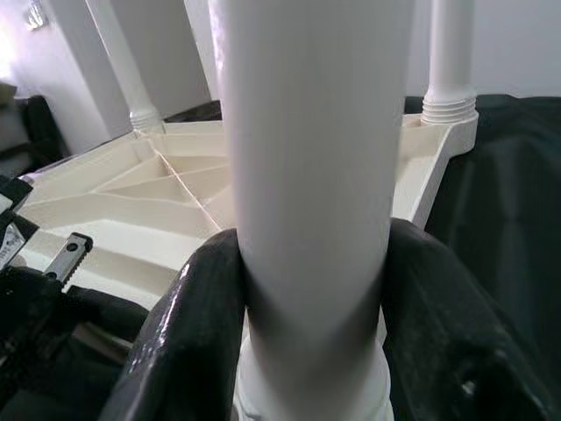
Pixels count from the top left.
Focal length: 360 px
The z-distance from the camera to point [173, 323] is 6.0 cm.
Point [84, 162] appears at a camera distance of 48.8 cm.
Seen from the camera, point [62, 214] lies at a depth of 36.2 cm.
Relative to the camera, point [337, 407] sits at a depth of 8.5 cm.
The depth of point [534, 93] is 45.2 cm.
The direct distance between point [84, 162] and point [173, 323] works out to 50.3 cm.
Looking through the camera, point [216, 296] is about 6.5 cm away.
